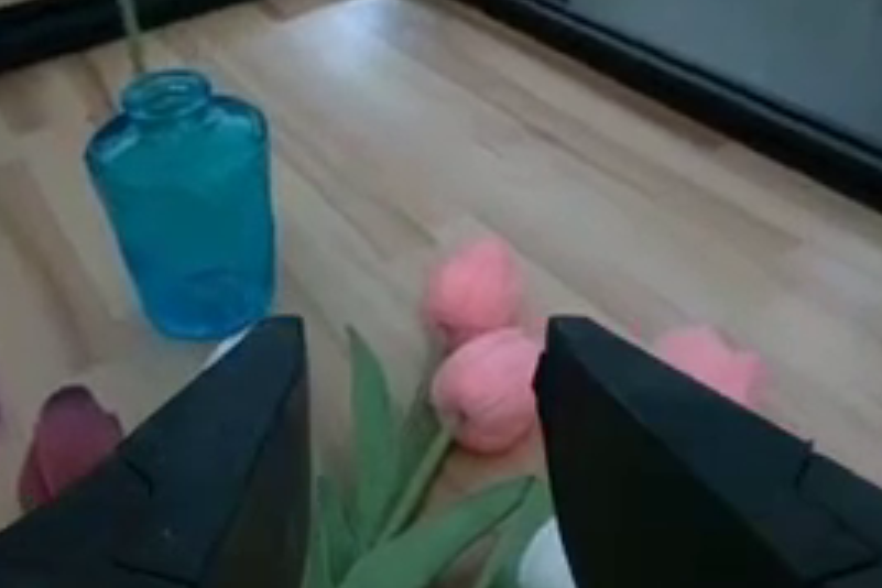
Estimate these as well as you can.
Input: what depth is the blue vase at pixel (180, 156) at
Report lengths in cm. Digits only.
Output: 38.2
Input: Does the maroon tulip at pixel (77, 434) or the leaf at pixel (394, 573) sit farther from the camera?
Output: maroon tulip
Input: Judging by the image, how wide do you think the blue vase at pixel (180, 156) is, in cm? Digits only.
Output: 5.9
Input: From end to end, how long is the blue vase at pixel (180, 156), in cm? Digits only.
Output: 10.3
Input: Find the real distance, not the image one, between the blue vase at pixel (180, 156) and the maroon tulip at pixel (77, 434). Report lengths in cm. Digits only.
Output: 10.3
